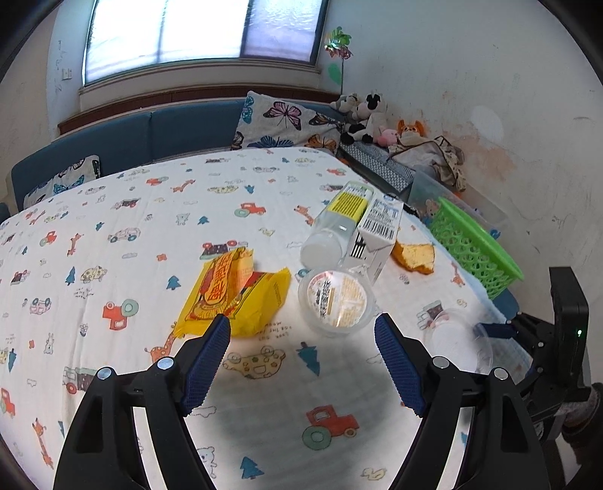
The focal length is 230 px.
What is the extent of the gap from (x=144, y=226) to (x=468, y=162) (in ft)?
4.059

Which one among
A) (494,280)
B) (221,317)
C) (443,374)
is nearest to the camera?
(443,374)

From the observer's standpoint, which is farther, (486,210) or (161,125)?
(161,125)

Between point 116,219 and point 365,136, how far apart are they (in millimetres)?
1271

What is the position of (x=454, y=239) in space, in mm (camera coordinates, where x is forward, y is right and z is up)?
(361, 285, 32)

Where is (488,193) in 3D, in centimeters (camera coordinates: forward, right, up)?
(77.9, 86.7, 28.9)

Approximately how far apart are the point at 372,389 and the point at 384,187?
110.3cm

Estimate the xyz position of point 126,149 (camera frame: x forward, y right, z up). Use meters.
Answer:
(0.831, -0.881, 0.543)

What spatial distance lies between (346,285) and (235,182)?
0.278 meters

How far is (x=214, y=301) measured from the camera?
0.170m

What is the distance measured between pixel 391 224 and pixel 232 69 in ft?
6.197

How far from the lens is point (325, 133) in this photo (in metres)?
1.163

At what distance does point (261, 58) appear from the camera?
1.366 metres

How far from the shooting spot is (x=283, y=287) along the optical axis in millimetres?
217

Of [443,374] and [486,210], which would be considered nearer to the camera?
[443,374]

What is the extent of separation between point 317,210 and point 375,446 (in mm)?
312

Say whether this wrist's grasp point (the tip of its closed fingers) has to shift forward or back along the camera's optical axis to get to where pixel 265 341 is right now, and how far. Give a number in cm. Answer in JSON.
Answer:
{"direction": "forward", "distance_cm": 5.6}

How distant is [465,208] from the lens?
0.665m

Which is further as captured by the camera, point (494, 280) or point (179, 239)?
point (494, 280)

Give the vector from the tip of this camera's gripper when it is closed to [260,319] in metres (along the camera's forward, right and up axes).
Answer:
(0.034, -0.029, -0.011)

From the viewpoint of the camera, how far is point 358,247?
0.747 ft

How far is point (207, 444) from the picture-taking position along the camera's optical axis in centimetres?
11.5

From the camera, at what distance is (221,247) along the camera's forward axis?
261 millimetres

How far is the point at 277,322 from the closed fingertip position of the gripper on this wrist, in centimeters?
7.9

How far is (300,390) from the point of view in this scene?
0.160 metres

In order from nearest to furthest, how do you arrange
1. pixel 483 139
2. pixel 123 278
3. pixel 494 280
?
pixel 123 278
pixel 494 280
pixel 483 139

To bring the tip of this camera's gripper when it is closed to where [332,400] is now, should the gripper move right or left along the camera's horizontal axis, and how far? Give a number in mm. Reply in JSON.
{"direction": "right", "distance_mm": 25}
